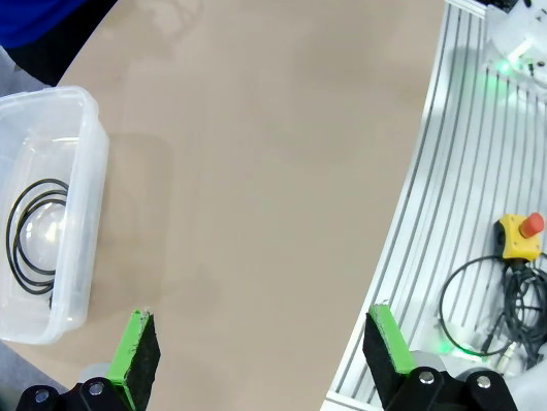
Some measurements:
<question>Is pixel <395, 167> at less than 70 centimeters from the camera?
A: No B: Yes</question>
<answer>B</answer>
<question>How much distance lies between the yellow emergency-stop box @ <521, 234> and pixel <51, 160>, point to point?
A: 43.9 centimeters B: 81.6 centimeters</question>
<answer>B</answer>
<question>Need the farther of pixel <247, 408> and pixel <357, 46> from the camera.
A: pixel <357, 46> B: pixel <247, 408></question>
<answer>A</answer>
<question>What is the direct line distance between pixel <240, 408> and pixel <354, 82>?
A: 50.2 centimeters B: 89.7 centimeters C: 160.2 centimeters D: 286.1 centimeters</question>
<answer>A</answer>
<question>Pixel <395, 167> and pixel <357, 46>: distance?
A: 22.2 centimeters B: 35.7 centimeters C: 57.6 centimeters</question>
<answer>A</answer>
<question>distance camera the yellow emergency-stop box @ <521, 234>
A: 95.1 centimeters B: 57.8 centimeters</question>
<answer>B</answer>
